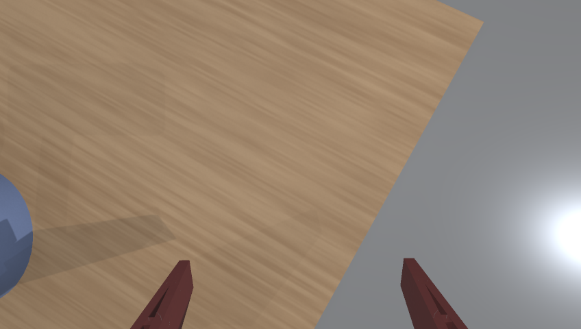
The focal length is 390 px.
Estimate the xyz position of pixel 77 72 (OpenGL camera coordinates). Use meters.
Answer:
(-0.114, 0.049, -0.209)

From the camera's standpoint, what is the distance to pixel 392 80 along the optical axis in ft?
0.609

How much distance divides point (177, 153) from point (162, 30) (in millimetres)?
64

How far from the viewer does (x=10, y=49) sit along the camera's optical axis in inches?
8.49

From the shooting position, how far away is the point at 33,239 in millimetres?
211

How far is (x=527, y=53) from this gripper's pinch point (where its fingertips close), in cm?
14.5

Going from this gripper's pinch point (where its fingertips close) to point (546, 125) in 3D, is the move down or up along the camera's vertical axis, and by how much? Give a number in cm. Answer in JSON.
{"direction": "up", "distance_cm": 5.4}

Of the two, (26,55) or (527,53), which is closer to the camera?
(527,53)

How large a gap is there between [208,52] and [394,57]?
0.303 feet

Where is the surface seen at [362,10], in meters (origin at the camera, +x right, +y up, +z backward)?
(0.035, 0.074, -0.188)

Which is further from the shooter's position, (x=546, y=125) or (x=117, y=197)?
(x=117, y=197)

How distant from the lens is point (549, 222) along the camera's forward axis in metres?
0.175

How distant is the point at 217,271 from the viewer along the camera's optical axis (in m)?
0.196

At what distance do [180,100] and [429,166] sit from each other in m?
0.128

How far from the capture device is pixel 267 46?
0.639 ft

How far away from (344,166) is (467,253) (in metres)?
0.069

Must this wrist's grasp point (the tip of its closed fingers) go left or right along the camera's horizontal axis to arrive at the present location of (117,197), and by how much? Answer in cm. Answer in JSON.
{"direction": "left", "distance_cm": 9.3}

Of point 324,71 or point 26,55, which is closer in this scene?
point 324,71

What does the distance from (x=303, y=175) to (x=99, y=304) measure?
0.128 metres

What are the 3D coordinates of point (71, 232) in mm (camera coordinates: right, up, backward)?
(-117, -36, -208)

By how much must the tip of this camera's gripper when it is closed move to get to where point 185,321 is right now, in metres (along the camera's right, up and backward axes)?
(-0.056, -0.043, -0.068)

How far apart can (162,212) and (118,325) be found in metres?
0.064

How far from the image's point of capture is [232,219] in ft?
0.642

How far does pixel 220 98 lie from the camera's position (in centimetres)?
19.8

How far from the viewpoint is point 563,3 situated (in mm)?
176
